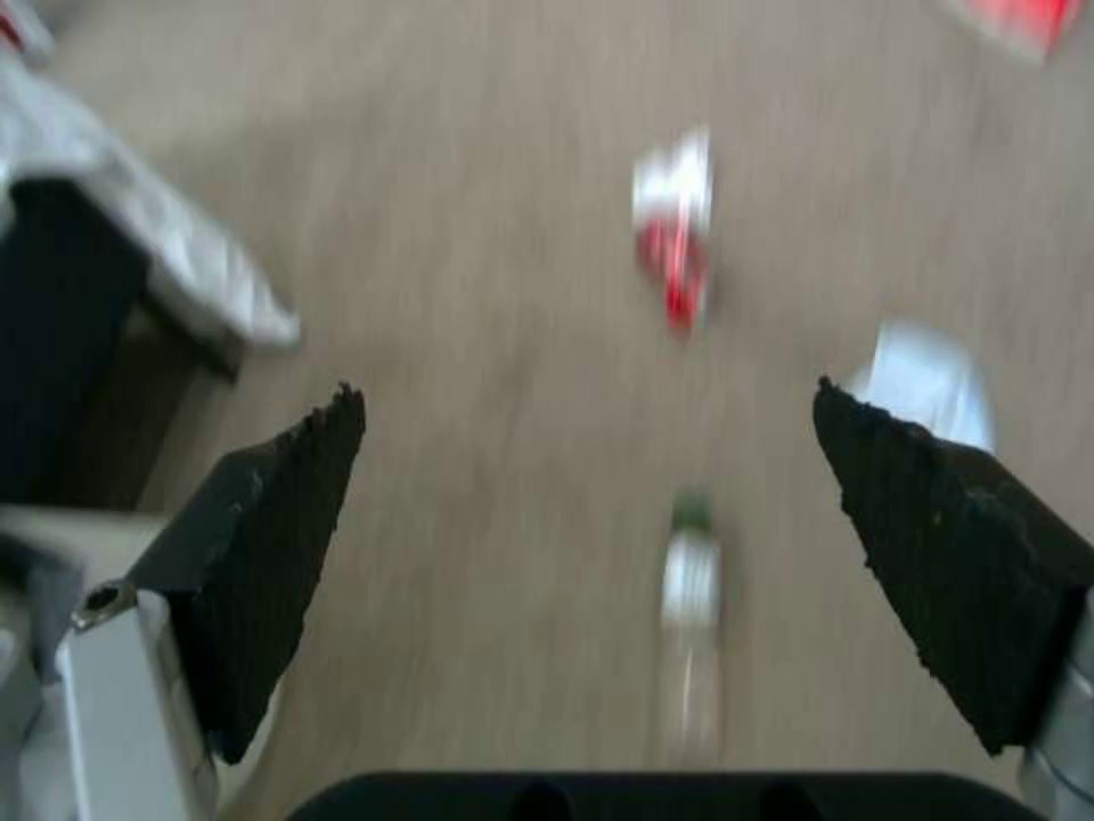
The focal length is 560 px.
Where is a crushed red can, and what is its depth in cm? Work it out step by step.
Position in the image: (678, 257)
Edge pixels: (634, 229), (709, 229)
Size in the image = 709 − 634 = 75 px
True size ≈ 9.4 cm
Depth = focal length × true size / size in the image = 560 × 9.4 / 75 = 70.2 cm
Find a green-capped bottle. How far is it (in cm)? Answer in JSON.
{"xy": [693, 592], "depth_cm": 50.0}
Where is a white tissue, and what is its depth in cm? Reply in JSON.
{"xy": [929, 383], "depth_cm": 52.9}
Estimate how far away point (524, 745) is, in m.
0.550
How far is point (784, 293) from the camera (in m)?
0.636
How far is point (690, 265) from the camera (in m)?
0.643
